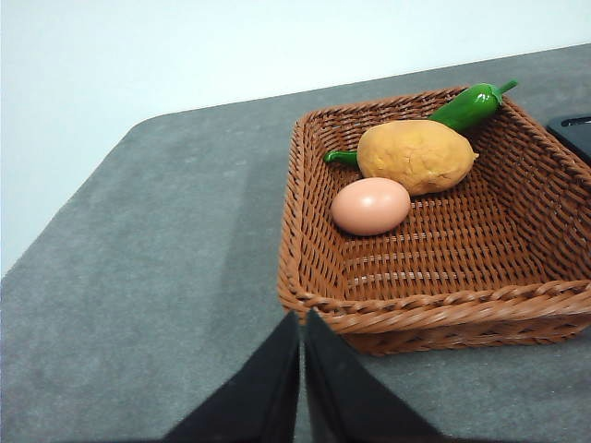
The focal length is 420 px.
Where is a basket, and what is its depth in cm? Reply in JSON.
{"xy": [443, 309], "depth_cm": 19.0}
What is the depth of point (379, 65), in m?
0.687
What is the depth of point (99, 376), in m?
0.269
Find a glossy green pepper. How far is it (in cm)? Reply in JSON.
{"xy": [471, 105], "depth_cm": 36.4}
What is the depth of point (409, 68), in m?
0.692
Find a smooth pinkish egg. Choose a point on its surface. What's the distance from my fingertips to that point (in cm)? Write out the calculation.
Where the fingertips would meet: at (305, 322), depth ≈ 12.3 cm
Smooth pinkish egg: at (369, 206), depth ≈ 30.2 cm
Ahead = object depth - fingertip depth = 30.2 - 12.3 = 17.9 cm
Right of the fingertips ≈ 4.7 cm
Down from the fingertips ≈ -4.1 cm
Distance = sqrt(ahead^2 + right^2 + down^2) = sqrt(17.9^2 + 4.7^2 + (-4.1)^2) = 19.0 cm
